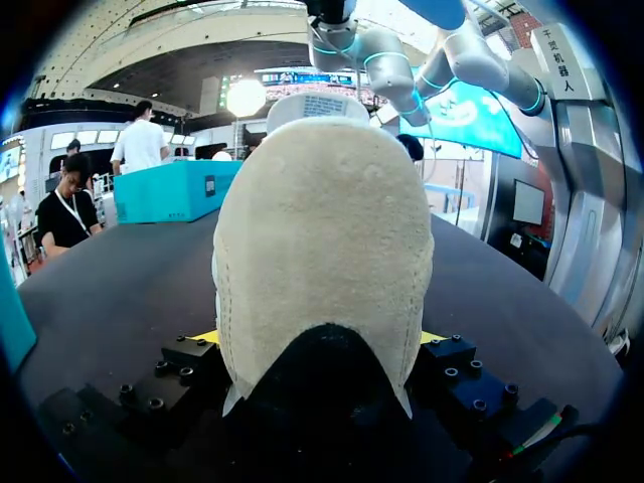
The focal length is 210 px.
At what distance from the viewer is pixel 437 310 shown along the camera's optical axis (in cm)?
17.0

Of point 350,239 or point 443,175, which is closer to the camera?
point 350,239

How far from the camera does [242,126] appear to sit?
4.969 m

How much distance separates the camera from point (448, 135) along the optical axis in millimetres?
1223

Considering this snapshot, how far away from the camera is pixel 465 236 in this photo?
0.388m

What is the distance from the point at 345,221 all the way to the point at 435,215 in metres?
0.616

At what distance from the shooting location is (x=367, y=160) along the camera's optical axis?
0.053 m

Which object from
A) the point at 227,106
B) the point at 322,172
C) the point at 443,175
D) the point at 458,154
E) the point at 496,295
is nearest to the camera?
the point at 322,172

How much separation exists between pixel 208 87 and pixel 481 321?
6.930 metres

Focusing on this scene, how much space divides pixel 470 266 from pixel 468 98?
5.368ft

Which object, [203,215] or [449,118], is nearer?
[203,215]

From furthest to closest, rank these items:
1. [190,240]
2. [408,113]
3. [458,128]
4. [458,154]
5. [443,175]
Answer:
[443,175], [458,154], [458,128], [408,113], [190,240]

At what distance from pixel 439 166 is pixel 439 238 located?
13.066 feet

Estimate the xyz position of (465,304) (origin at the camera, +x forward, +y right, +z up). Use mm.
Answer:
(174, 147, -59)

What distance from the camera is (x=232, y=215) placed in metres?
0.057

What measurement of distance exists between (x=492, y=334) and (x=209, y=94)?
685.0 centimetres

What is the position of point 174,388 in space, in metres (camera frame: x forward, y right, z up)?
(0.042, -0.044, -0.043)

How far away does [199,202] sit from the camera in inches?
17.33

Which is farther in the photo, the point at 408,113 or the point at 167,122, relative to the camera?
the point at 167,122

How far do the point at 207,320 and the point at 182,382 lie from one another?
0.368 feet

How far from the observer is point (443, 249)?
316 mm

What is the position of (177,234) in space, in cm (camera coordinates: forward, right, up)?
(33.7, -26.8, 2.2)

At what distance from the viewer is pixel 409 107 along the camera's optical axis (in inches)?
15.31
